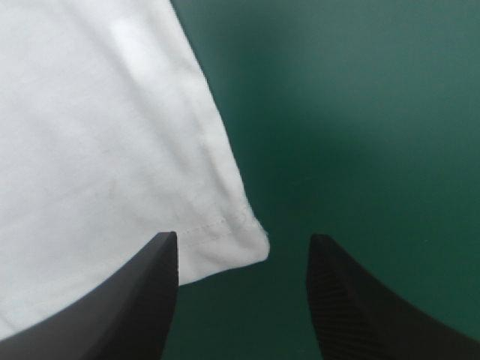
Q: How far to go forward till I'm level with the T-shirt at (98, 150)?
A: 0.035 metres
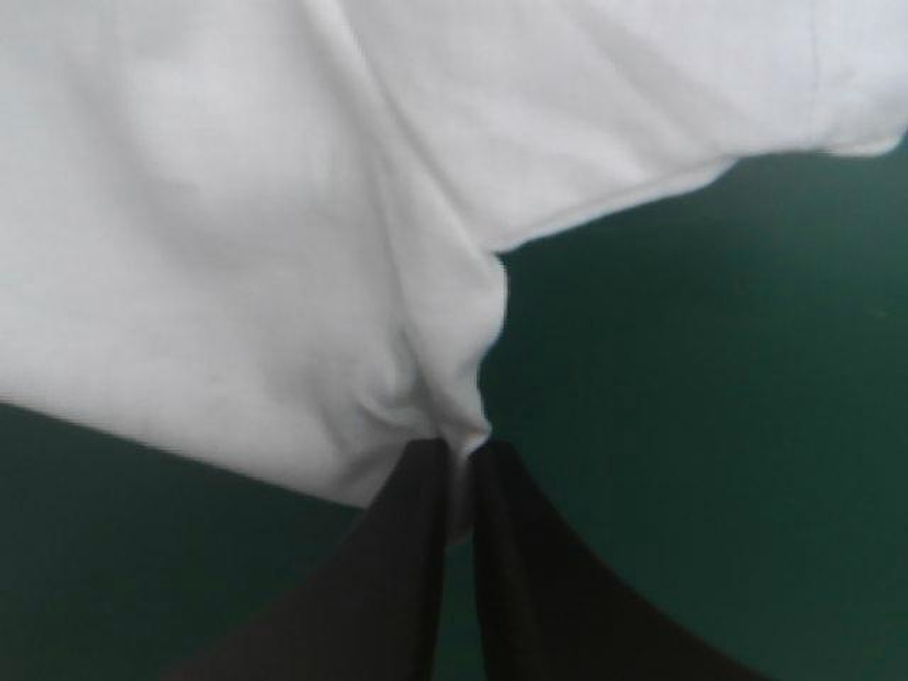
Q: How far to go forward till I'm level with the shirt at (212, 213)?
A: 0.019 metres
